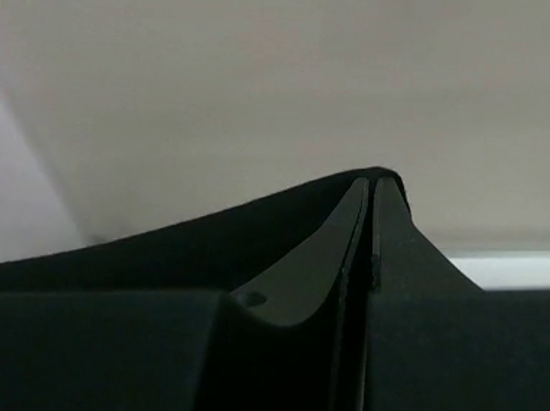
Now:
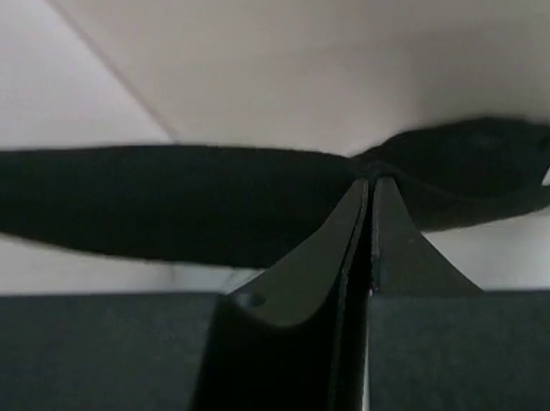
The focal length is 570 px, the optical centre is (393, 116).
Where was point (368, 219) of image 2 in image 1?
on the gripper
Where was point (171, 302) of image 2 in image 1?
on the gripper
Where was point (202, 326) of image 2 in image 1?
on the gripper
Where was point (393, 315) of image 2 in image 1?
on the gripper
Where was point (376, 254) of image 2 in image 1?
on the gripper
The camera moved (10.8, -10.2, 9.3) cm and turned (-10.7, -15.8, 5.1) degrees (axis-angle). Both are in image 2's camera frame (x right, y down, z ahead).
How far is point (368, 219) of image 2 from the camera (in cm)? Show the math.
Same point in image 1: it moves with the camera, so can't triangulate
Depth: about 11.6 cm
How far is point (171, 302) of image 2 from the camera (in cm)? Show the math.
Same point in image 1: it moves with the camera, so can't triangulate
Depth: about 3.4 cm
